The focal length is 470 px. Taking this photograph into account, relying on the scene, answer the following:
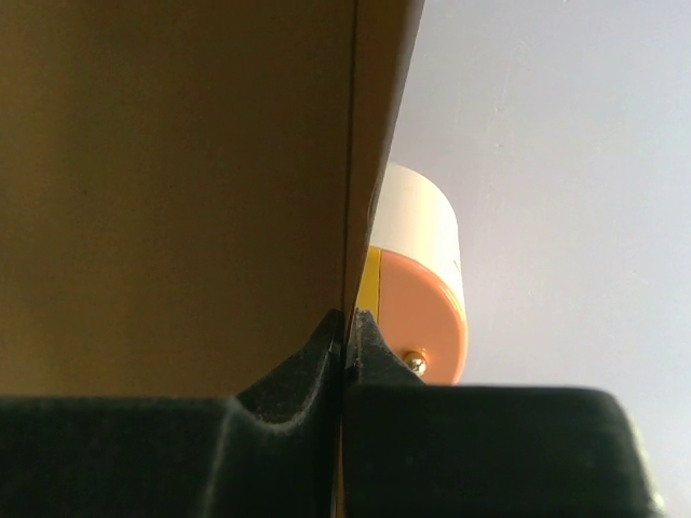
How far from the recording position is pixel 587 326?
23.85 inches

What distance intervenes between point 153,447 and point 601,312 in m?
0.667

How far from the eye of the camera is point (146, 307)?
0.199 metres

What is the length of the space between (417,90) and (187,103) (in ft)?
1.331

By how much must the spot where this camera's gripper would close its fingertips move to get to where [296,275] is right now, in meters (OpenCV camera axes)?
(-0.019, -0.013, 0.028)

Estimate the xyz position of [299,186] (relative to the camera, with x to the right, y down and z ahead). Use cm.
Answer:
(-1.7, -2.7, 17.3)

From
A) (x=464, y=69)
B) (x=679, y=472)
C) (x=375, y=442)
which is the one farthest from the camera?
(x=679, y=472)

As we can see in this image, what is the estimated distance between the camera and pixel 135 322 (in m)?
0.202

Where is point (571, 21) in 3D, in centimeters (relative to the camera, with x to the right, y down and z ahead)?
(24.4, -25.7, 49.0)

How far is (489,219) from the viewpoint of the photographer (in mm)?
576

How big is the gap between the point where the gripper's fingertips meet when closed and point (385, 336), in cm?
26.2

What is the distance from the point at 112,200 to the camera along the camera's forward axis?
19.7cm

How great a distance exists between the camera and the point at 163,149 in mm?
189

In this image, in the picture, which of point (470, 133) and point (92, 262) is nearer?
point (92, 262)

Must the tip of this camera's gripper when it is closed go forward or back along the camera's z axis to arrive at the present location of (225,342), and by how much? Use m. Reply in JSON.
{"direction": "forward", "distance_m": 0.041}

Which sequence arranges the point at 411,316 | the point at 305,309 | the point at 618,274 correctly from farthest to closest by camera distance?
the point at 618,274, the point at 411,316, the point at 305,309

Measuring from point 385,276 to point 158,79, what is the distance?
228mm

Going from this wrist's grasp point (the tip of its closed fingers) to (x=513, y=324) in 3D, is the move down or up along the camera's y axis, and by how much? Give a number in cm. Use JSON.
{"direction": "down", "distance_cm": 6.9}

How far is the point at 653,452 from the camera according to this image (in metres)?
0.660

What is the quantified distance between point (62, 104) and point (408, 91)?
416 millimetres

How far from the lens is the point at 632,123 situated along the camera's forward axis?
51.4cm

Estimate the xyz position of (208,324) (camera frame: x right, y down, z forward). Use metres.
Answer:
(-0.055, 0.026, 0.192)

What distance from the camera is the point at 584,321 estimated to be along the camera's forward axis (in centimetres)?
60.3

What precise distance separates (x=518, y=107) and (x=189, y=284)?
463mm

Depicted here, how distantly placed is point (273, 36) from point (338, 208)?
0.069 m

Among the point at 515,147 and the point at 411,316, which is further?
the point at 515,147

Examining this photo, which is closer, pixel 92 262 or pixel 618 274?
pixel 92 262
